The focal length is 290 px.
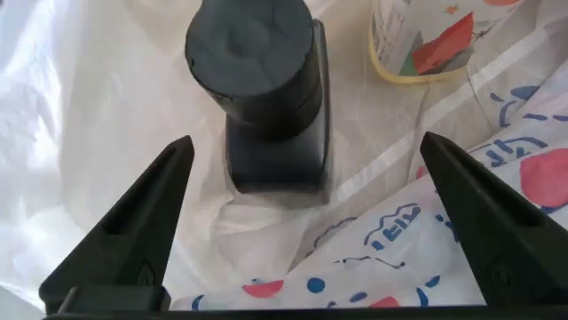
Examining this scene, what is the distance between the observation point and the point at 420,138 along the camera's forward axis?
164 millimetres

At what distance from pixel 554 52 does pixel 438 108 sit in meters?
0.067

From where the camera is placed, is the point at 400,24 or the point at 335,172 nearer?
the point at 400,24

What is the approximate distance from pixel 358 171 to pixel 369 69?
65mm

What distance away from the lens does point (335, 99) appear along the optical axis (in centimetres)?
18.3

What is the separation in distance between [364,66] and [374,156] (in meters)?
0.059

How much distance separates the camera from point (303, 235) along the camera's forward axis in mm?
166

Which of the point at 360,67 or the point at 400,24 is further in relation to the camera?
the point at 360,67

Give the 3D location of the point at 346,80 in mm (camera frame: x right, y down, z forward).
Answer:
(39, -50, 184)

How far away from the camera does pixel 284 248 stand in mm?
165

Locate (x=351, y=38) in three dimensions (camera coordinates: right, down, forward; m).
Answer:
(0.041, -0.075, 0.180)

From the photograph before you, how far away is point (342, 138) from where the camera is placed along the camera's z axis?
0.584ft

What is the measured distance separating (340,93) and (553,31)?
0.401ft

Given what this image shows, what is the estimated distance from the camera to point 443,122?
0.164m

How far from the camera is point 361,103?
180 mm

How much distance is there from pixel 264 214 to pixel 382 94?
0.336ft

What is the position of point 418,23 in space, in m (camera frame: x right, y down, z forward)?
(0.059, -0.060, 0.128)

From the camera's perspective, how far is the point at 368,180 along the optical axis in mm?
166

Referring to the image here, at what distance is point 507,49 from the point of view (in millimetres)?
167

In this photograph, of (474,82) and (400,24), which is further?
(474,82)

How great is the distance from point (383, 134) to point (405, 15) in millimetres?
66
